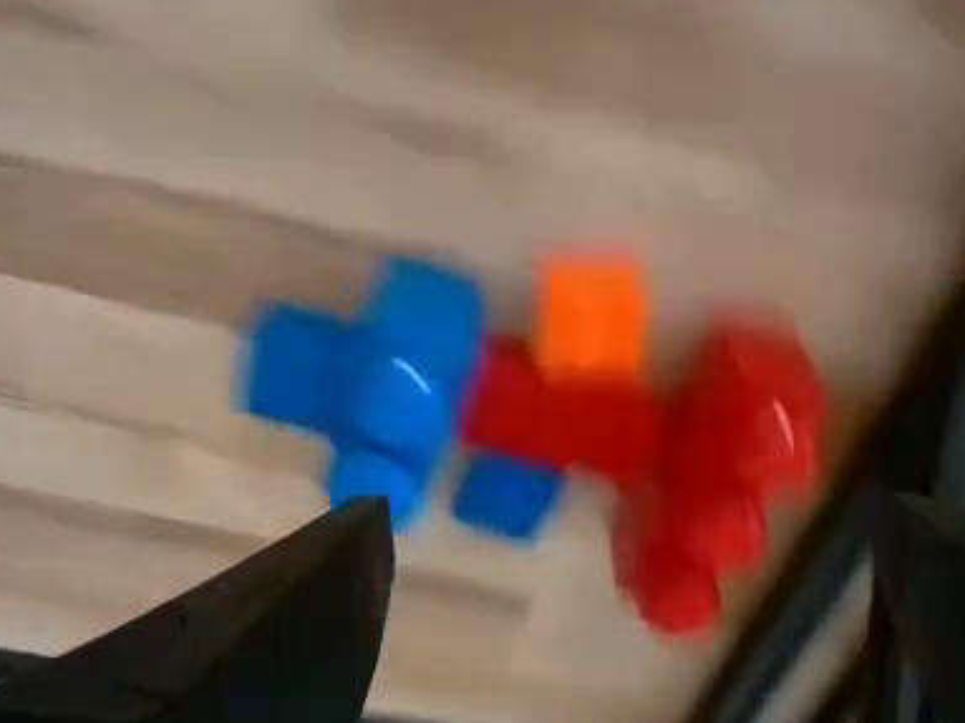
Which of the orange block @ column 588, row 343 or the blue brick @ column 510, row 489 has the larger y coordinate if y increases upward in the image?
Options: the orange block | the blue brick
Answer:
the orange block
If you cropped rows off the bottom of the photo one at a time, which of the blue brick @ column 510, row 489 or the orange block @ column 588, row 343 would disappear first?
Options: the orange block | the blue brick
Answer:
the blue brick
